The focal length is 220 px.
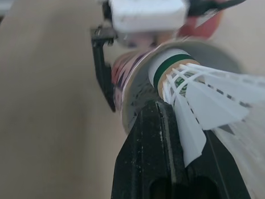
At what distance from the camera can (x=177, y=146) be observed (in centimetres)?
6.4

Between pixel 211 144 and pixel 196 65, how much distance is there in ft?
0.155

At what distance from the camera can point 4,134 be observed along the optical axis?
8.83 inches

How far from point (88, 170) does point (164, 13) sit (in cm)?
14.5

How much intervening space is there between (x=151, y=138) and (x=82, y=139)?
0.562 ft

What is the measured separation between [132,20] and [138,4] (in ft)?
0.039

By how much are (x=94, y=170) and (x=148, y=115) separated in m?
0.148

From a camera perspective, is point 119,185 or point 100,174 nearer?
point 119,185

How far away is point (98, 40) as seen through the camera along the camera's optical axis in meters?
0.206

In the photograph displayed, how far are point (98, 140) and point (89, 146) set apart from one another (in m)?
0.011

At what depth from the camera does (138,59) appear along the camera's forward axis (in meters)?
0.144

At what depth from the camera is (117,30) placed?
5.80 inches

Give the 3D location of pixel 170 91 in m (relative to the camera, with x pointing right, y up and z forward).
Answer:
(0.017, 0.004, 0.098)

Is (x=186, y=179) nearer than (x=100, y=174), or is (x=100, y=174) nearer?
(x=186, y=179)

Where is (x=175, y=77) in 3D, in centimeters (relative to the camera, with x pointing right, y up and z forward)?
(2.0, 1.0, 10.1)

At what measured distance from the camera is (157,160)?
6.0cm

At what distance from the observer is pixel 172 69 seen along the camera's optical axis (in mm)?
112

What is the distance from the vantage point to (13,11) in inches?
16.50

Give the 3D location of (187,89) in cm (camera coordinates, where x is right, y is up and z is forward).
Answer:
(2.1, 0.4, 8.6)

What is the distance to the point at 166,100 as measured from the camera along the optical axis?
0.100 m
